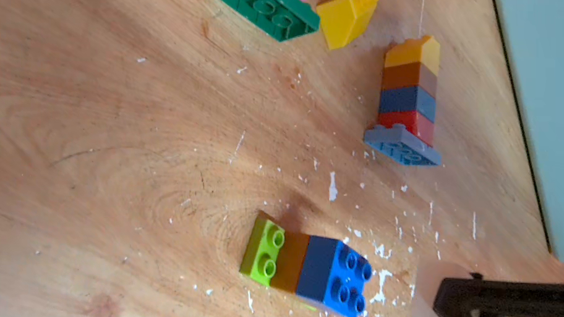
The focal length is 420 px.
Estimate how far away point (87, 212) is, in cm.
18.3
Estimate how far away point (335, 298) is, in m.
0.21
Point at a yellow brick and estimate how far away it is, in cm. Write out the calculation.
Location: (344, 14)
Opposite edges: (321, 30), (375, 7)
Apparent size = sqrt((375 - 321)^2 + (30 - 7)^2) = 59 px
Physical size: about 3.9 cm
Distance from the camera = focal length * physical size / apparent size = 420 * 3.9 / 59 = 27.8 cm
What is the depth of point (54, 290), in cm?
17.2
